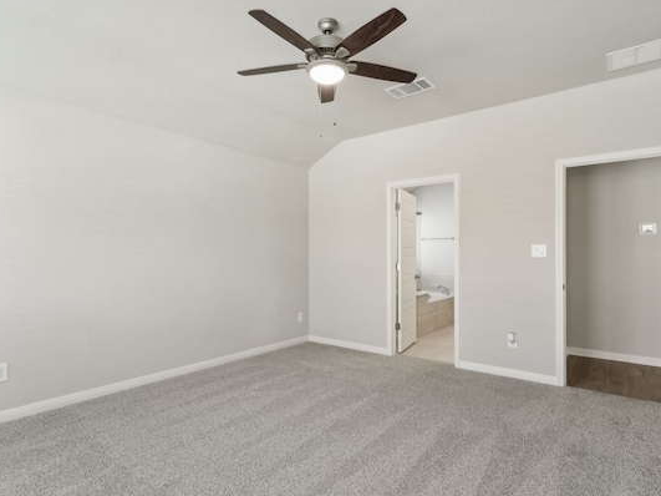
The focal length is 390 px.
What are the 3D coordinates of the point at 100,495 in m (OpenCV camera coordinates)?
(-1.19, 1.28, 1.97)

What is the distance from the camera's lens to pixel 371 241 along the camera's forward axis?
4.96 meters

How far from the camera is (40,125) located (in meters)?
3.06

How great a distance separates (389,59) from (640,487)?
307 cm

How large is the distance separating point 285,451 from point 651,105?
12.9ft

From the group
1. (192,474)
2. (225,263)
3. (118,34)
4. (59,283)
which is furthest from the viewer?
(225,263)

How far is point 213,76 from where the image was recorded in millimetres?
3197

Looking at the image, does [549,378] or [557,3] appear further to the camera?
[549,378]

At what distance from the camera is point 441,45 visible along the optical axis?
2.79 metres

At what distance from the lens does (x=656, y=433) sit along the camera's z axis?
265 cm

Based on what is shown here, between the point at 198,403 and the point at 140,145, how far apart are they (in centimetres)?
243

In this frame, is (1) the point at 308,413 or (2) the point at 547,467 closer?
(2) the point at 547,467

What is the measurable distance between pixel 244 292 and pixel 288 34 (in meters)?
3.19

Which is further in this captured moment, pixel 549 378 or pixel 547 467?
pixel 549 378

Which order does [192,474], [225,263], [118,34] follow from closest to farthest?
[192,474] < [118,34] < [225,263]

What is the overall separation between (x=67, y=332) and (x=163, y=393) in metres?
0.95

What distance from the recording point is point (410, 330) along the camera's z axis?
5.15 meters

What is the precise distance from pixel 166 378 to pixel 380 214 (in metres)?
3.03

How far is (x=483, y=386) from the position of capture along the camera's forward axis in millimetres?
3594

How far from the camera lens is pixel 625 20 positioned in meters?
2.54

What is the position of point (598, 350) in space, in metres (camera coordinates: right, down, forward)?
(3.18, 1.22, 4.67)

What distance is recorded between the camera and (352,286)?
5113 millimetres

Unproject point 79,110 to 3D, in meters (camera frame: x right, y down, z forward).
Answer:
(-2.14, -1.17, 3.28)
